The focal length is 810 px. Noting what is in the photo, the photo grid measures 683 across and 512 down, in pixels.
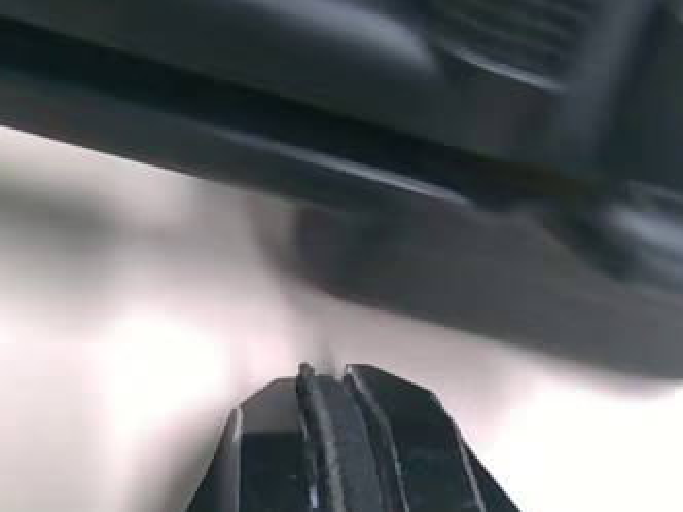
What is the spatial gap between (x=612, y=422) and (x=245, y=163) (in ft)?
0.239

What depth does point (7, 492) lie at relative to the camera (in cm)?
8.3

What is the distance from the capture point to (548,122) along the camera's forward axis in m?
0.065

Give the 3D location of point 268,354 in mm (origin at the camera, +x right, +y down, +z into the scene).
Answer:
(-10, 13, 103)

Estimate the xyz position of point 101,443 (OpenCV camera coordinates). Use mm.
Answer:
(-27, 21, 89)

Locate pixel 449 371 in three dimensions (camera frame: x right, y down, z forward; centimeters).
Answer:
(1.5, 1.6, 11.1)

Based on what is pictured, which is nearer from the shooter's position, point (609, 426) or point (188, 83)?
point (188, 83)

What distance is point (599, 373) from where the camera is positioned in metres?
0.119

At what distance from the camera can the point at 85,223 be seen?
0.103 meters

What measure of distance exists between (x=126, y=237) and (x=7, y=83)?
0.134 feet

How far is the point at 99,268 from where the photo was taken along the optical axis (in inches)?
3.97

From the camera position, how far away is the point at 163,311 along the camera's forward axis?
10.1cm

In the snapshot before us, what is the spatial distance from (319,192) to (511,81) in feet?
0.067

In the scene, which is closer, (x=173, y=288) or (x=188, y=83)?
(x=188, y=83)

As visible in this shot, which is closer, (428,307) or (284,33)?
(284,33)

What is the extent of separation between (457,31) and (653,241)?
2.4 centimetres

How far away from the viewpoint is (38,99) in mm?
66

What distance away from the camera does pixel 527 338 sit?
4.38 inches

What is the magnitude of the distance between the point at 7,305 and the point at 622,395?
8.6cm

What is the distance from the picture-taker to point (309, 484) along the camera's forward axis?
0.066 metres

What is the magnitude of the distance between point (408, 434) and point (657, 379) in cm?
6.2
